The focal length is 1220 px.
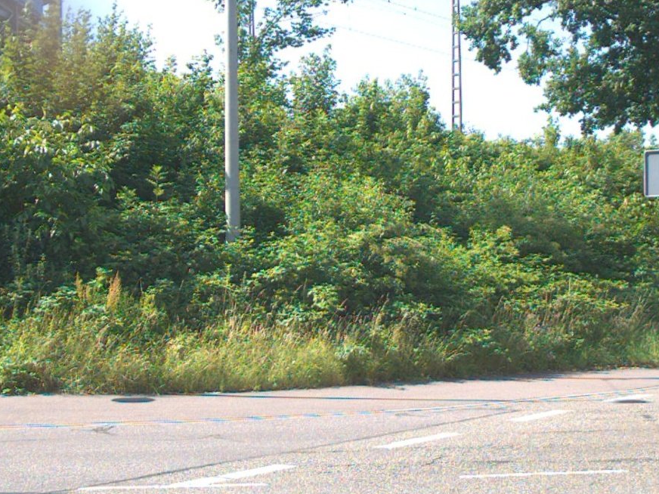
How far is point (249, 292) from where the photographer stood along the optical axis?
2065 centimetres

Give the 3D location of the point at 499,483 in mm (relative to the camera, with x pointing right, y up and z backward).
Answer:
(1324, -1756, -9517)

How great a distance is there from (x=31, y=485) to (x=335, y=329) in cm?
1130

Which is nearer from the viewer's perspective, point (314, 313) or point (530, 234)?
point (314, 313)

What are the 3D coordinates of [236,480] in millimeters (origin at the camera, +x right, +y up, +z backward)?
(-761, -1824, -9956)

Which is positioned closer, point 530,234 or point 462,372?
point 462,372

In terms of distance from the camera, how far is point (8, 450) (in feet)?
40.4

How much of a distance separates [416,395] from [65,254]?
6423 millimetres

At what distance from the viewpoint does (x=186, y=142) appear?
87.3ft

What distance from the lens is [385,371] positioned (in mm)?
19964

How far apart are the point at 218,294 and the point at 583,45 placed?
91.7 ft

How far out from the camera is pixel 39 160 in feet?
65.4

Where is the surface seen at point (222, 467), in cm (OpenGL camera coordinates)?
(-95, -186, -1075)

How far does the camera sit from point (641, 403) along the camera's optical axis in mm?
16418

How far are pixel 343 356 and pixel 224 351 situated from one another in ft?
6.18

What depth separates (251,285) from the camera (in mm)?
20914

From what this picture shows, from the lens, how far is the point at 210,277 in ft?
68.6

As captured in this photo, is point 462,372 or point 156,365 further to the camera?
point 462,372

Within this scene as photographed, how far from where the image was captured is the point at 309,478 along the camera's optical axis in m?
9.97

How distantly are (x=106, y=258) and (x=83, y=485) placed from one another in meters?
10.9

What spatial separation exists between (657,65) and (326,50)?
1149cm

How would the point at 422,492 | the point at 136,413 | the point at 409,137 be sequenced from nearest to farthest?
the point at 422,492 → the point at 136,413 → the point at 409,137

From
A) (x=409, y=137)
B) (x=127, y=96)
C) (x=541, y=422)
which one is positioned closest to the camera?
(x=541, y=422)
